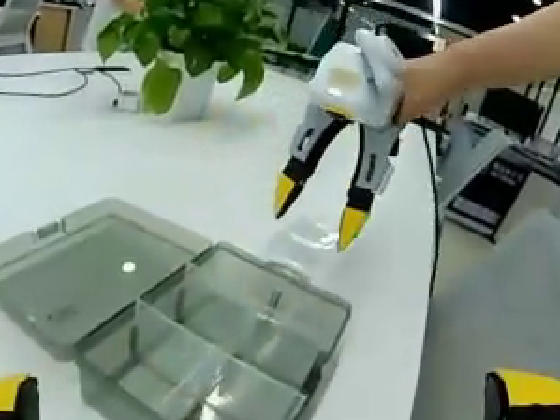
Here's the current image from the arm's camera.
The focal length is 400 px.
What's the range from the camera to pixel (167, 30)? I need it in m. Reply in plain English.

Pixel (167, 30) has a depth from the camera of 0.617 m.

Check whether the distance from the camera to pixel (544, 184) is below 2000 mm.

no

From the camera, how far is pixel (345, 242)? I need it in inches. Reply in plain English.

Pixel (345, 242) has a depth from the camera of 15.2 in.

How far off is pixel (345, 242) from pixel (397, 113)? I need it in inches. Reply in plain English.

The actual distance between pixel (397, 113) and pixel (345, 242) is close to 5.3 in.

